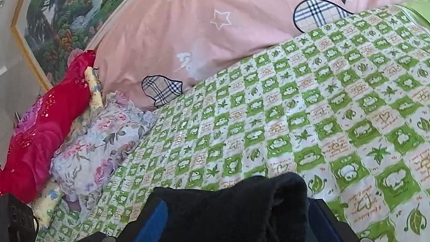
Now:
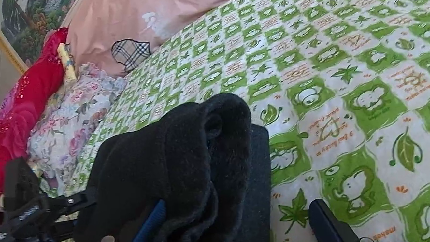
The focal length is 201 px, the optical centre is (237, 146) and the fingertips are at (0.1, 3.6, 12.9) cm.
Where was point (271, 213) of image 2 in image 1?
out of view
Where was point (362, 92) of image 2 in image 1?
[389, 174]
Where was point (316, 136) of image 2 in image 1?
[354, 207]
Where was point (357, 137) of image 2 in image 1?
[384, 210]
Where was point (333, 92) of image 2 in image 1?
[368, 171]
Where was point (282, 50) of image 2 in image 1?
[320, 117]
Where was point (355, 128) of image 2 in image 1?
[382, 203]
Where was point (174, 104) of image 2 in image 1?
[218, 156]
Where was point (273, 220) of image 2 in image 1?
out of view
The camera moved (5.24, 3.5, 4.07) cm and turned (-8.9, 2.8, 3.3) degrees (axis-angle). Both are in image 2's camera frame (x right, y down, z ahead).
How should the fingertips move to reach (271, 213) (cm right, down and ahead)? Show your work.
Match in image 1: out of view, so can't triangulate
Depth by eye ~ 13.2 cm
Right of the camera ~ 2.4 cm
Down from the camera ~ 4.6 cm
From the fingertips = (right, down, depth) - fingertips = (2.4, 4.6, 13.2) - (0.1, 3.6, 12.9) = (2.3, 1.0, 0.3) cm
Between the fingers? maybe
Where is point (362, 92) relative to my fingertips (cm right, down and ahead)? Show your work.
Match in image 1: (389, 174)
Lens distortion: too large to triangulate
Depth by eye ~ 13.1 cm
Right of the camera ~ 9.8 cm
Down from the camera ~ -4.2 cm
From the fingertips = (right, down, depth) - fingertips = (9.8, -4.2, 13.1) - (0.1, 3.6, 12.9) = (9.7, -7.8, 0.2) cm
Between the fingers? no
